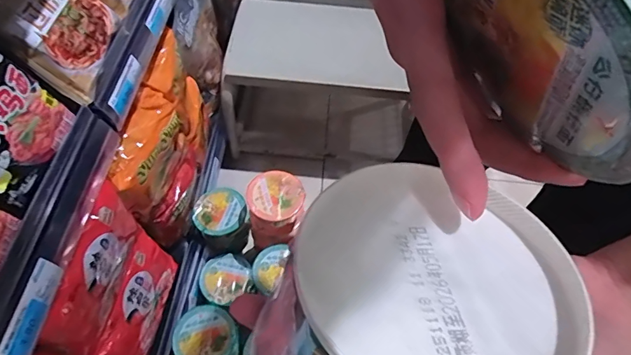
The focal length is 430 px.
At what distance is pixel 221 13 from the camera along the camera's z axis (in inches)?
43.39

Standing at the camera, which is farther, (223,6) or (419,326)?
(223,6)

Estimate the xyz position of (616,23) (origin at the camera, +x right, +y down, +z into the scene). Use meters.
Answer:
(0.072, -0.037, 0.104)

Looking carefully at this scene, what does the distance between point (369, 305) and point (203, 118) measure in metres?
0.889

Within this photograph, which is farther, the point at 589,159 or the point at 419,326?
the point at 589,159

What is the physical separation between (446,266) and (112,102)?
548 millimetres

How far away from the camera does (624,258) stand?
196mm

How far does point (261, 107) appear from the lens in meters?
1.188

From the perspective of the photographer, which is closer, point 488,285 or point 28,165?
point 488,285

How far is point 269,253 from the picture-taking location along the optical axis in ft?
2.529

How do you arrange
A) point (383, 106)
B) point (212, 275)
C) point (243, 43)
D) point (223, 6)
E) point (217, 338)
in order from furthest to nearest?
1. point (383, 106)
2. point (223, 6)
3. point (243, 43)
4. point (212, 275)
5. point (217, 338)

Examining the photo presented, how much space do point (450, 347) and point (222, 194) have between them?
29.84 inches

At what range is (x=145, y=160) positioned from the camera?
0.642m

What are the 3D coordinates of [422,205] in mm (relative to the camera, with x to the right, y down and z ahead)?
(36, 9, 144)

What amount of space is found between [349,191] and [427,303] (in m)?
0.041

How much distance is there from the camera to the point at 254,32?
0.965 meters

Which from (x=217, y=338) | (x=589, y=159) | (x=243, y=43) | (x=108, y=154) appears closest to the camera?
(x=589, y=159)

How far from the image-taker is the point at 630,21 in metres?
0.100

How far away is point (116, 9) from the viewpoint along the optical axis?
595 millimetres

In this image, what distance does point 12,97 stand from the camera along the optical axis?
0.427m

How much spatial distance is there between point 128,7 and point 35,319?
0.427 metres

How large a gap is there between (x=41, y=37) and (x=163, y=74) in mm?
253

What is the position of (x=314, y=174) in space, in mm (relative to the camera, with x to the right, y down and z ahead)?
(-2, -7, 1111)
